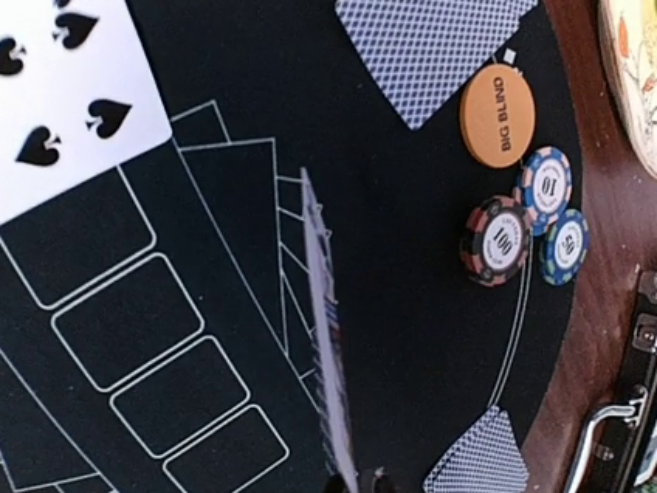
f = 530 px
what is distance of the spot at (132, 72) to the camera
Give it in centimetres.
About 15.1 cm.
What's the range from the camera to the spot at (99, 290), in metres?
Around 0.162 m.
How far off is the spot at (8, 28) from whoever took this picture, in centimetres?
I'd estimate 12.9 cm.
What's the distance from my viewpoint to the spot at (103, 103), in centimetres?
I'd say 14.9 cm.
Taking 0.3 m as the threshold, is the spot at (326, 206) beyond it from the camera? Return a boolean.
false
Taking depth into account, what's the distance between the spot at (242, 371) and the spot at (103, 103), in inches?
4.2 in or so.
